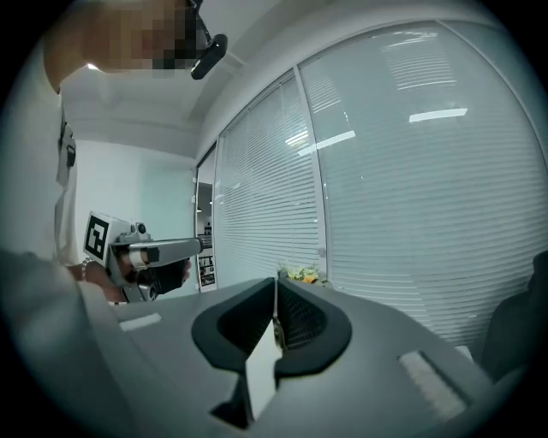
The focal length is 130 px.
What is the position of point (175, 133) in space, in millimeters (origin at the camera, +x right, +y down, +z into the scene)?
(-1821, -1530, 1793)

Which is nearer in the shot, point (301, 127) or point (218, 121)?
point (301, 127)

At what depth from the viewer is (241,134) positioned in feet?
3.431

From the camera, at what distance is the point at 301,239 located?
57.8 centimetres

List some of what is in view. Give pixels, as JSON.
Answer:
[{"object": "metal strip", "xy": [277, 327]}]

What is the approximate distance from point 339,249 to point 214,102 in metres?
2.918

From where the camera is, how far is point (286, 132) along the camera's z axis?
2.245 feet

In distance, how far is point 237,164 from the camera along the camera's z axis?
101.9cm

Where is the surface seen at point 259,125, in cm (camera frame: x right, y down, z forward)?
(-11.4, -69.2, 86.6)

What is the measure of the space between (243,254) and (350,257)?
67.5 cm

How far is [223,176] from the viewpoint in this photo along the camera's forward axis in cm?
119.3

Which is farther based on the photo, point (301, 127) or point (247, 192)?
point (247, 192)

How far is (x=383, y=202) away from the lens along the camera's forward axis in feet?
1.188

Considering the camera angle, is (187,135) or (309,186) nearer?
(309,186)

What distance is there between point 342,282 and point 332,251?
130mm

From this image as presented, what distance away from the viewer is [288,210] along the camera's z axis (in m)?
0.643

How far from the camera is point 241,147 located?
3.300ft

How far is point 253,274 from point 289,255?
0.328 meters
